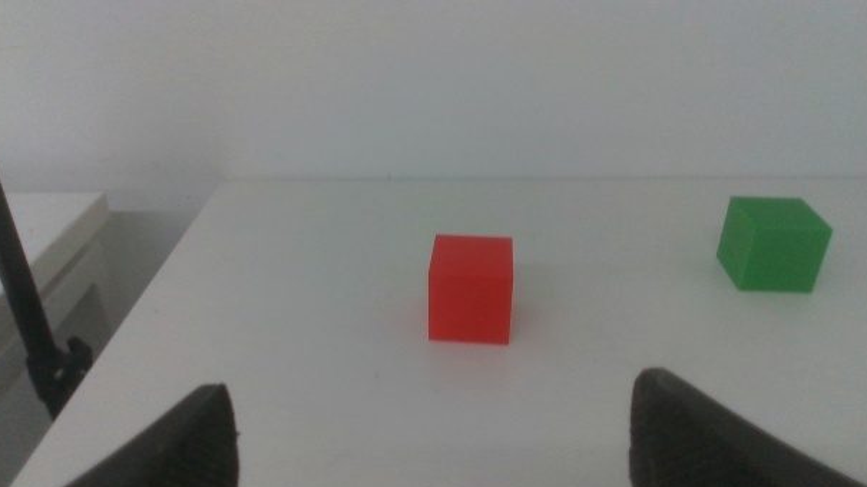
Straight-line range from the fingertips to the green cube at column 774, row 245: 16.3 inches.
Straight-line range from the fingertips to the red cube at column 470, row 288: 11.2 inches.
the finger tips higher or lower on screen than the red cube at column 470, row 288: Lower.
